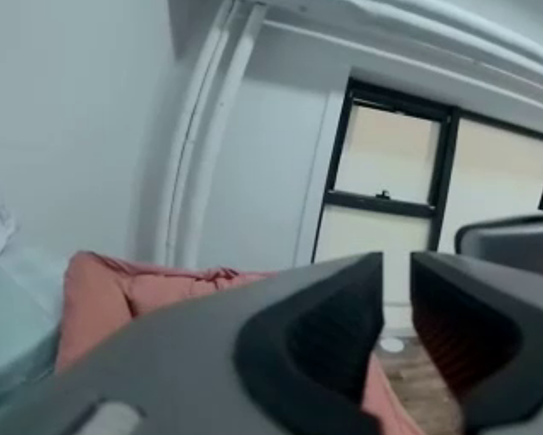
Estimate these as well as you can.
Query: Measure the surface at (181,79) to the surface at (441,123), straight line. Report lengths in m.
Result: 1.92 m
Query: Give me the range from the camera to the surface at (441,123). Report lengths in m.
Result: 1.60 m
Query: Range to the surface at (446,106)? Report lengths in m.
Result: 1.54 m
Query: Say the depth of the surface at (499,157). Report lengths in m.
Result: 1.57 m
